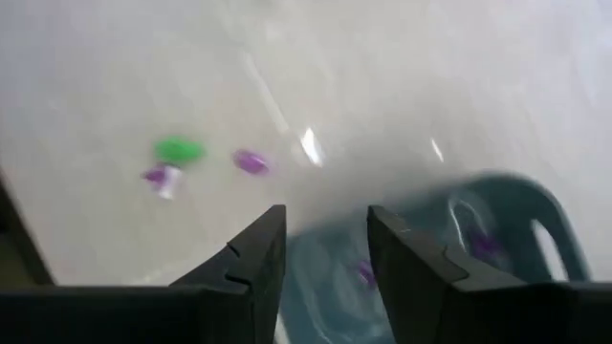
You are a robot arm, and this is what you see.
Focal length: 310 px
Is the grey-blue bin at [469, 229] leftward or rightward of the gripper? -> Right, as far as I can tell.
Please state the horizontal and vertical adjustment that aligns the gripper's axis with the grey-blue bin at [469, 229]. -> You'd move 0.091 meters right and 0.047 meters down.
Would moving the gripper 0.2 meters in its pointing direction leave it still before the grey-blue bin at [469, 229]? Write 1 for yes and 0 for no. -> 0
